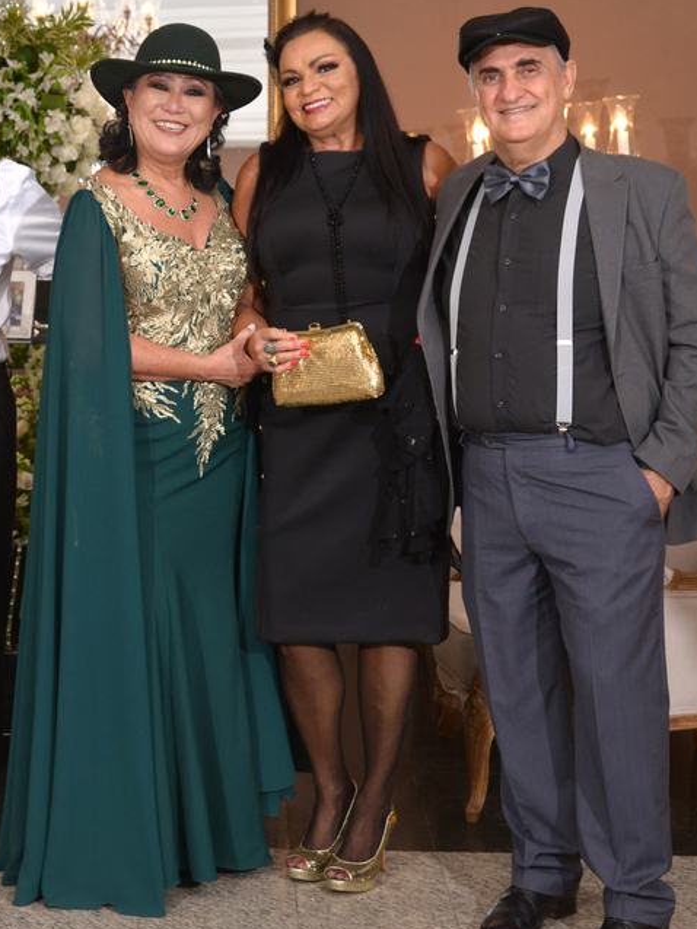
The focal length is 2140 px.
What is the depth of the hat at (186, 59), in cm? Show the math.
Endpoints: (91, 79), (262, 83)
Actual size ≈ 32.3 cm
Size in the image = sqrt((262 - 91)^2 + (83 - 79)^2) = 171 px
Distance from the camera = focal length * actual size / size in the image = 2140 * 32.3 / 171 = 404.2 cm
